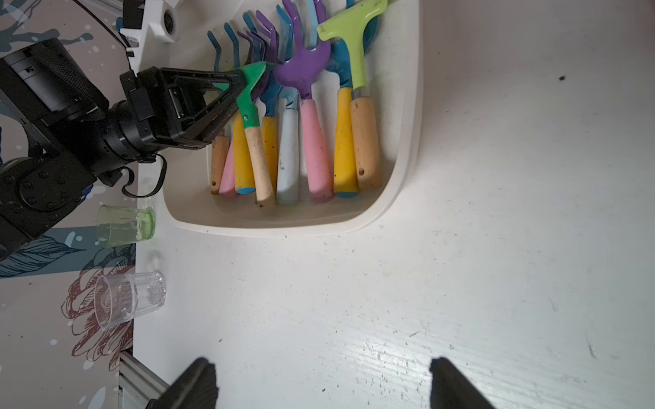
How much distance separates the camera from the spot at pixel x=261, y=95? Depth: 36.9 cm.
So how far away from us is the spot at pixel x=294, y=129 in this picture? Somewhere near 34.0 cm.
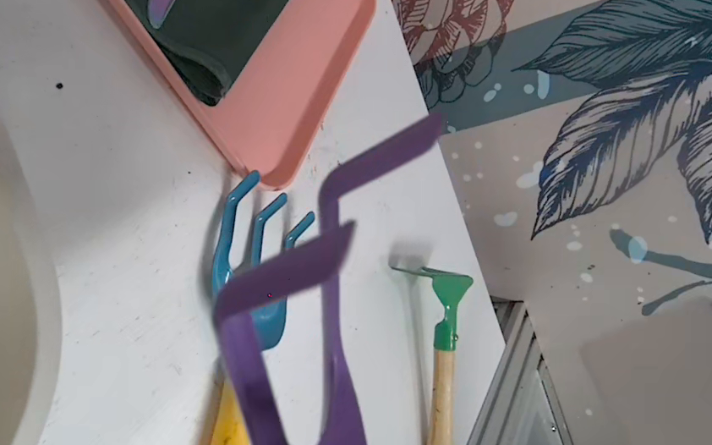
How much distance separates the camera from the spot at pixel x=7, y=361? Depth: 16.7 cm.
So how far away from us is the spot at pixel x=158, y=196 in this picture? Somewhere near 30.4 cm.
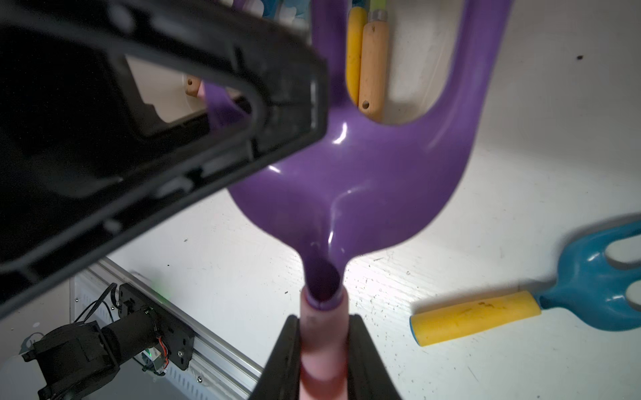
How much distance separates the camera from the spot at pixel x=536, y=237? Depth: 18.7 cm.
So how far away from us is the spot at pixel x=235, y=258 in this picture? Somewhere near 32.1 cm.
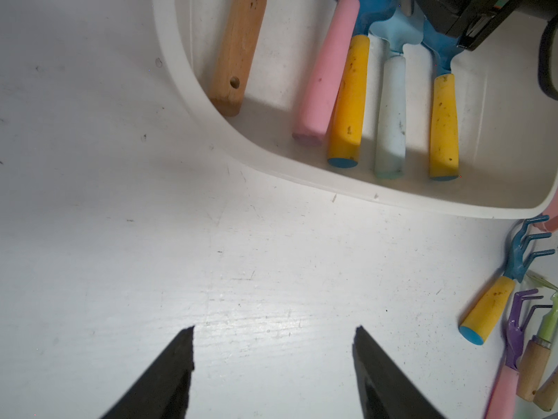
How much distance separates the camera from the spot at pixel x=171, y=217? Depth: 16.3 cm.
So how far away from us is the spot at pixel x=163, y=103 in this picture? Somewhere near 15.5 cm.
